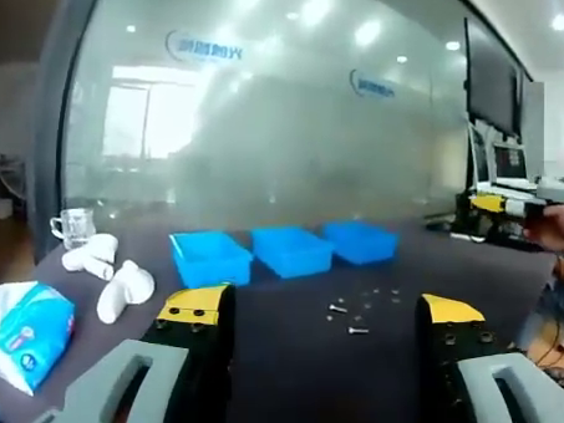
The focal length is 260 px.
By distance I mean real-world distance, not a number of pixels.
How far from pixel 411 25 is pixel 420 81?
0.979 ft

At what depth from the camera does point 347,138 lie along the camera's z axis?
895 mm

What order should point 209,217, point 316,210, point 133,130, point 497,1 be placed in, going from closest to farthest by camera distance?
point 133,130, point 209,217, point 316,210, point 497,1

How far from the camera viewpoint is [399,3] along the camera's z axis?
0.865 metres

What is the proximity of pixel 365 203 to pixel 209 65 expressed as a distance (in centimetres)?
73.9

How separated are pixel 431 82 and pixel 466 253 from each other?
93.0 cm

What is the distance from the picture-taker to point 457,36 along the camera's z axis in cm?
109.0

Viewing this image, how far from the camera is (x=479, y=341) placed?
0.060 meters

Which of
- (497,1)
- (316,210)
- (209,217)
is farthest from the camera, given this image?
(497,1)

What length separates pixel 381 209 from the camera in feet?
3.383

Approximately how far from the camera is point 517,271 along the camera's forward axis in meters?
0.399

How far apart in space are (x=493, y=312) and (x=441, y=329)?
1.184 ft

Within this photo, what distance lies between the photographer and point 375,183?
98.9cm

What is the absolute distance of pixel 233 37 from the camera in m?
0.655

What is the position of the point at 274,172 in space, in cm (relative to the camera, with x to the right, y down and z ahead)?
(-2.4, -12.0, 80.9)

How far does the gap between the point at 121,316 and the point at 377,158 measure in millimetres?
971

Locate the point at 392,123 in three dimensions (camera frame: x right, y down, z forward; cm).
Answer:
(45.1, -35.7, 97.3)

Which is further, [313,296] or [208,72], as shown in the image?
[208,72]

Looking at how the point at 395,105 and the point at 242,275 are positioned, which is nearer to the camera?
the point at 242,275

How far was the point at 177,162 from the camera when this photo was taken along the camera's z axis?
68.5 centimetres

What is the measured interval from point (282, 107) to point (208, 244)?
480 millimetres

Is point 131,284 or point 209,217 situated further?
point 209,217

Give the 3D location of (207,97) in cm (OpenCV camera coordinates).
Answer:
(-22.0, -31.0, 67.5)
